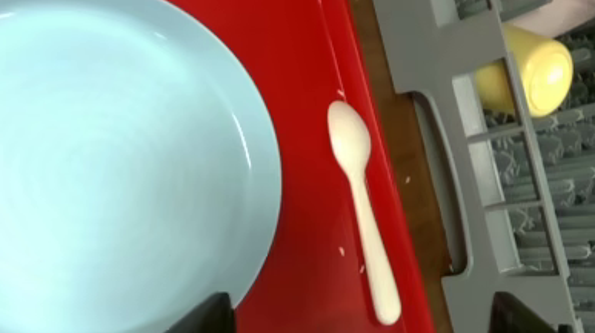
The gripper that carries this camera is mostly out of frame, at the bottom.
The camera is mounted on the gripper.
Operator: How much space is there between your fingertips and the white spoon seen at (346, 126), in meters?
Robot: approx. 0.253 meters
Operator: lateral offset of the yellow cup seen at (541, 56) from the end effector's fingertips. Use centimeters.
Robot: right: 12.1 centimeters
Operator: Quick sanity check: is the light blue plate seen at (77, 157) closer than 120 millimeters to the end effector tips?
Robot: nope
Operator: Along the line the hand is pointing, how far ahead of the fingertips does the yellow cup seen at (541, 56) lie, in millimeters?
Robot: approx. 263 millimeters
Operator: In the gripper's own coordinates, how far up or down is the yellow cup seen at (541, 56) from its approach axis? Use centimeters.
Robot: down: 2.6 centimeters
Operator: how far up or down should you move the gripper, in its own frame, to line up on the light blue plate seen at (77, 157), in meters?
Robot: down: 0.037 meters
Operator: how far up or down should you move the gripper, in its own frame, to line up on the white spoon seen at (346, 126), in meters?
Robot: down: 0.070 meters
